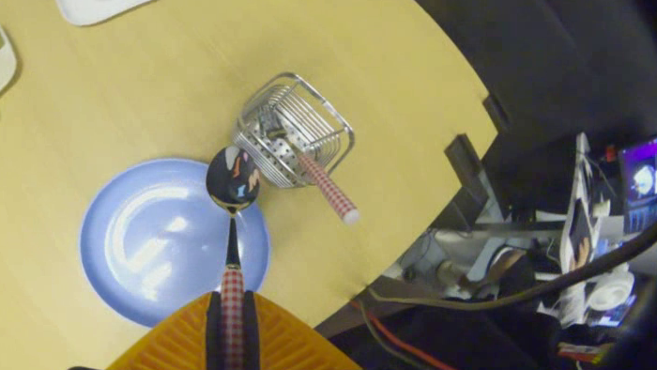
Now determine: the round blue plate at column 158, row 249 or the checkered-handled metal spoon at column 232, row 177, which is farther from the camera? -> The round blue plate.
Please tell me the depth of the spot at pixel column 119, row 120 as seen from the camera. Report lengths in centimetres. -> About 28.2 cm.
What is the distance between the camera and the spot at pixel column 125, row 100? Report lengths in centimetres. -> About 28.6 cm.
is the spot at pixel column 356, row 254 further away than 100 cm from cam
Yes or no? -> No.
